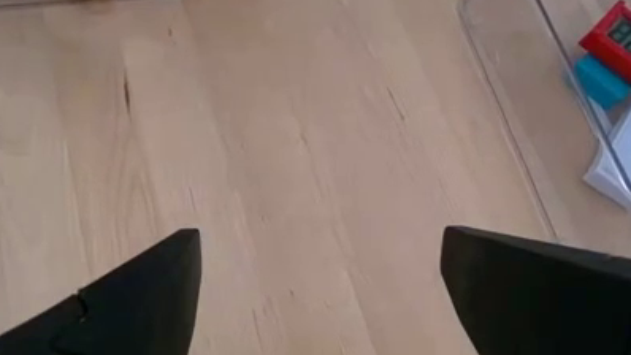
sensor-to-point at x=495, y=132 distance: 33.8 cm.
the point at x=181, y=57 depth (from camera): 33.7 cm.
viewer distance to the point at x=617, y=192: 31.9 cm.
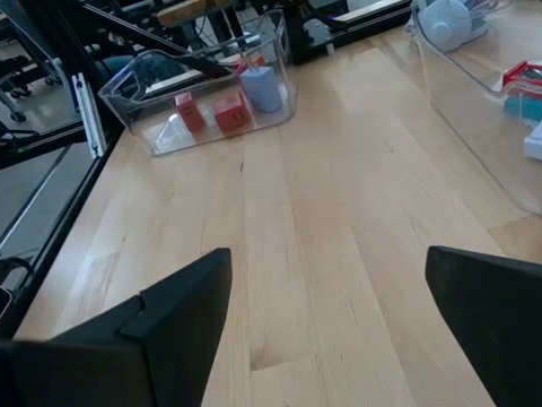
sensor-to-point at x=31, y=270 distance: 43.0 cm.
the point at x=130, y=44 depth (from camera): 64.0 cm.
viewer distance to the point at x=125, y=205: 47.4 cm.
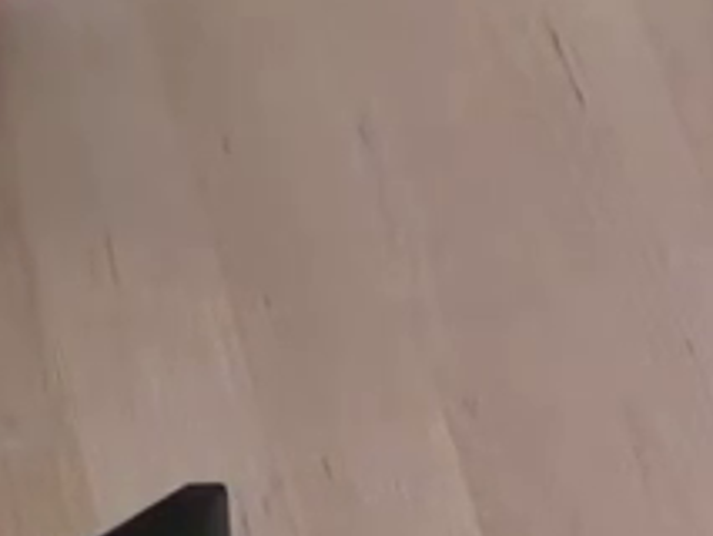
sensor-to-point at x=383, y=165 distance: 31.3 cm.
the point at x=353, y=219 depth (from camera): 30.7 cm.
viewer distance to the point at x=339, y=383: 29.2 cm.
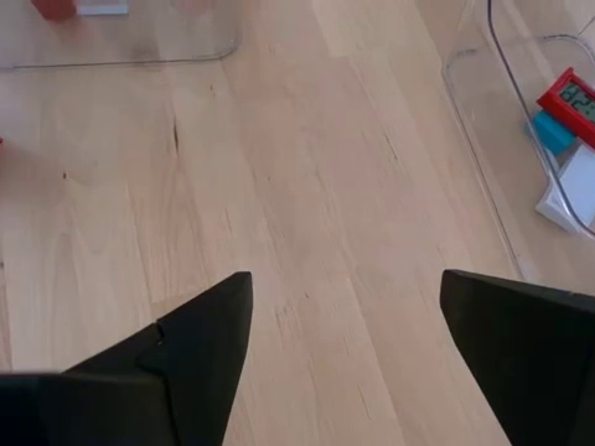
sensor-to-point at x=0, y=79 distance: 34.1 cm.
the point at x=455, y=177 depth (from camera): 32.0 cm.
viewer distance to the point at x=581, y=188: 29.7 cm.
